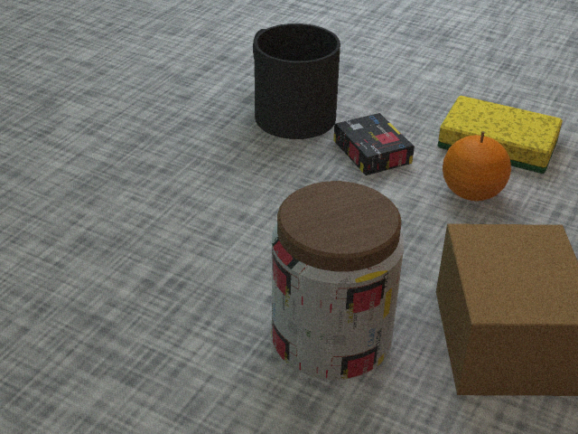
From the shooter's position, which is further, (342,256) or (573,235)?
(573,235)

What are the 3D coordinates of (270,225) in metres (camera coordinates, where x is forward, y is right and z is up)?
(0.732, -0.016, -0.007)

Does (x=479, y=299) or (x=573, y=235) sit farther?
(x=573, y=235)

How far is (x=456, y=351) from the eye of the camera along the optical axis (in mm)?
589

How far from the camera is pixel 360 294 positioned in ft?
1.777

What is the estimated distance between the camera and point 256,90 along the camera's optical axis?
83.8 cm

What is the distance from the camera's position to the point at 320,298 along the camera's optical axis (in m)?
0.544

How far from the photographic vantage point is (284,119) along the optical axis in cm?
82.9

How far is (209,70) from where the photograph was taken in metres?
0.949

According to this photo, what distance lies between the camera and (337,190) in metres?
0.577

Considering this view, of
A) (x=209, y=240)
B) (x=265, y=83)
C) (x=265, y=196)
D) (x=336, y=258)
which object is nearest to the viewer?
(x=336, y=258)

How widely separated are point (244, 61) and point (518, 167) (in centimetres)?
34.0

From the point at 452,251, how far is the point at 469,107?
28.4 cm

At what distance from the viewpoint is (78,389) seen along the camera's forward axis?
0.586 meters

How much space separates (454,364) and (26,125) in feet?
1.641

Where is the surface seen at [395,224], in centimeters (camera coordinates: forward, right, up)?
(54.9, 6.9, -0.5)

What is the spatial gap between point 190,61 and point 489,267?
1.648 feet
